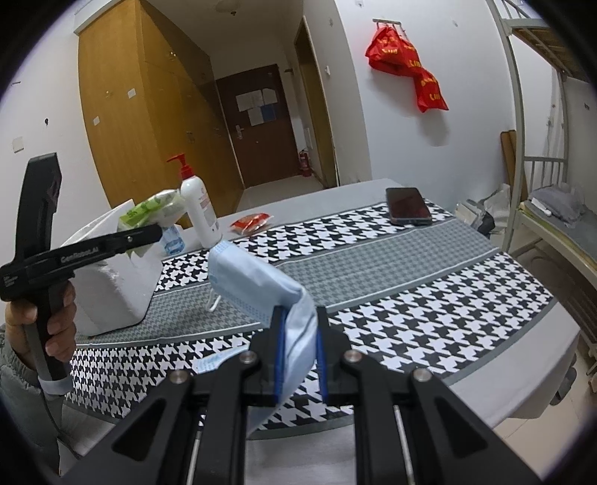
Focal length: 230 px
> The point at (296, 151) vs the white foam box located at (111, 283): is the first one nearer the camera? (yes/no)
no
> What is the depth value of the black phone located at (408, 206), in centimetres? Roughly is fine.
39
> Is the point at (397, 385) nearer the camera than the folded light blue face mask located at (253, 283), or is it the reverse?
point at (397, 385)
